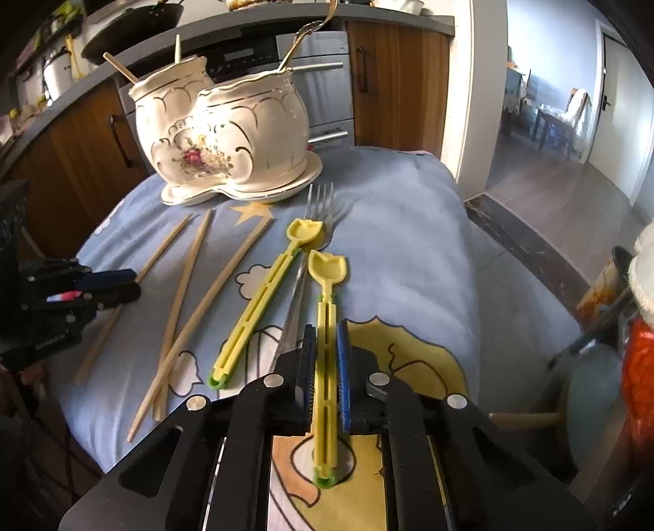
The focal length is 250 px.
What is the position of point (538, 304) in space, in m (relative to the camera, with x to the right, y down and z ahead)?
(0.730, 0.118, 0.641)

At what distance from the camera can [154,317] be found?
5.85 inches

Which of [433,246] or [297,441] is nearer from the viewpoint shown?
[297,441]

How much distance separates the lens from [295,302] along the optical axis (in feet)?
0.49

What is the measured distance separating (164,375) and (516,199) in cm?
152.1

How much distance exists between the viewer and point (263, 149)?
0.560 feet

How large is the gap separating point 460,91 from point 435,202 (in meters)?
0.83

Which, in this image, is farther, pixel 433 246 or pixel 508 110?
pixel 508 110

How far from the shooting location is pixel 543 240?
832 millimetres

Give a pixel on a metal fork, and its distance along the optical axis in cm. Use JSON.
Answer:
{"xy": [305, 253], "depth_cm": 17.5}

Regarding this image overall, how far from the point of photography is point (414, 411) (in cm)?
6.2

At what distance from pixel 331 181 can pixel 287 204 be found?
4.9 centimetres

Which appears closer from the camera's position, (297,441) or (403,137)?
(297,441)

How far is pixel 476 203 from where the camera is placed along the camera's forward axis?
1024 mm

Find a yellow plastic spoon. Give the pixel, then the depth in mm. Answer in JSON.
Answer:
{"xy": [327, 294], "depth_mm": 146}

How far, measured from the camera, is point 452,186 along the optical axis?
222 mm

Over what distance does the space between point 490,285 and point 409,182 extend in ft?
2.30

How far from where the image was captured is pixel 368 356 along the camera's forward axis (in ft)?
0.31

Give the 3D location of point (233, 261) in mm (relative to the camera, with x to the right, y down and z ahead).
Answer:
(-69, -7, 176)
